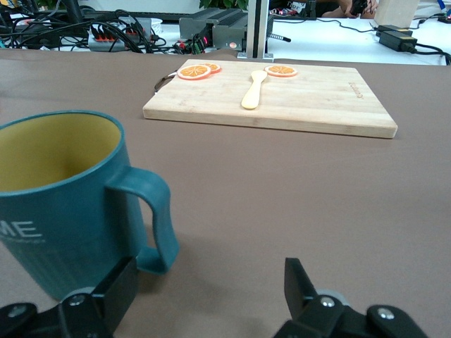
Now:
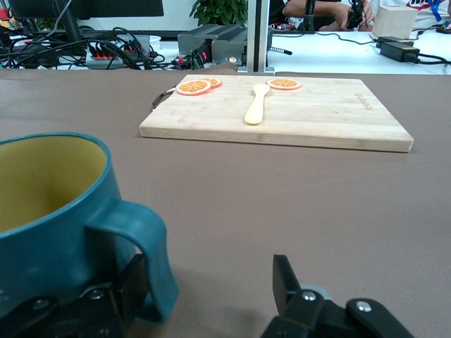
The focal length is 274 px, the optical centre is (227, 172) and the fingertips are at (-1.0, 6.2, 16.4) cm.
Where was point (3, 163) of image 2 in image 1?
[30, 135]
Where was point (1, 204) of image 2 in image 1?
[27, 170]
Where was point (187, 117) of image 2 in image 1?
[188, 100]
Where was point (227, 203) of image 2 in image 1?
[223, 180]
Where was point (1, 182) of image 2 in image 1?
[28, 151]
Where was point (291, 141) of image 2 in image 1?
[284, 125]
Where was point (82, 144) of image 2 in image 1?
[98, 120]
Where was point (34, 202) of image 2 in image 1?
[54, 170]
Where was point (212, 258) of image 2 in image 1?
[209, 226]
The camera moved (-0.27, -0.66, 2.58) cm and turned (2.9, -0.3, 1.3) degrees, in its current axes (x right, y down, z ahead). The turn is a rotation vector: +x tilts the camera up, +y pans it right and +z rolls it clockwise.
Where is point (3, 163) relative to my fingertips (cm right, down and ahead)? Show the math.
Same point in image 1: (30, 135)
Lens distortion: small
With the camera's turn undone = (30, 135) rotated by (-2.9, 0.3, -1.3) degrees = (33, 154)
Shift in x = 33 - 3 = 30 px
Pixels from centre = 33 - 227 = -194 px
Depth = (focal length * move right - pixels from centre * move ahead) / shift = (274 * (-0.27) - (-194) * 2.58) / 30 = (-73.98 - (-500.52)) / 30 = 426.54 / 30 = 14.2 cm
Right of the camera = (x - centre x) * depth / focal length = (3 - 227) * 14.2 / 274 = -11.6 cm
Down from the camera = (y - centre y) * depth / focal length = (163 - 172) * 14.2 / 274 = -0.5 cm
Offset = (right, down, depth) - fingertips = (-11.6, -0.5, 14.2) - (-1.0, 6.2, 16.4) = (-10.6, -6.7, -2.2) cm
If I closed now, would that point be between the fingertips? no
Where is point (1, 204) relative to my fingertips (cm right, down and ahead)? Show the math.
Same point in image 1: (27, 170)
Lens distortion: small
With the camera's turn undone = (27, 170) rotated by (-2.9, 0.3, -1.3) degrees = (29, 188)
Shift in x = 29 - 1 = 28 px
Pixels from centre = 29 - 227 = -198 px
Depth = (focal length * move right - pixels from centre * move ahead) / shift = (274 * (-0.27) - (-198) * 2.58) / 28 = (-73.98 - (-510.84)) / 28 = 436.86 / 28 = 15.6 cm
Right of the camera: about -13.0 cm
Down from the camera: about 1.9 cm
Offset = (right, down, depth) - fingertips = (-13.0, 1.9, 15.6) - (-1.0, 6.2, 16.4) = (-12.0, -4.3, -0.8) cm
If I closed now, would that point be between the fingertips? no
